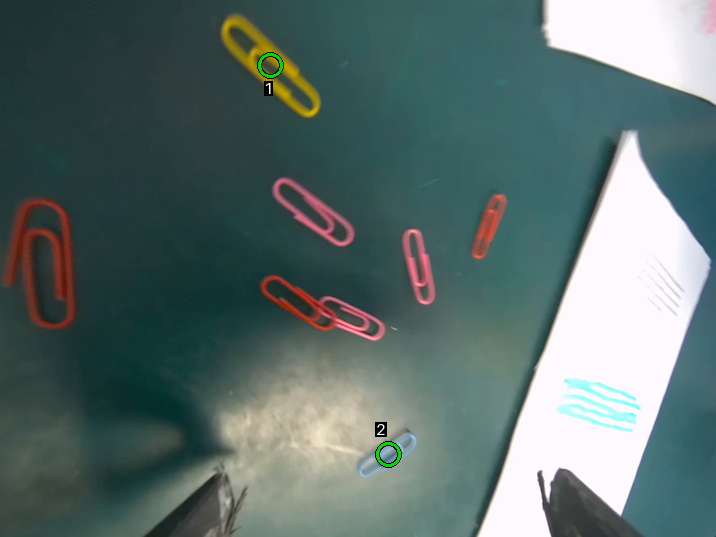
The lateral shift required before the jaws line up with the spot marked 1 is three centimetres to the left.
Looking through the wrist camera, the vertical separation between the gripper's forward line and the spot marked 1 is ten centimetres up.
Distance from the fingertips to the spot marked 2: five centimetres.
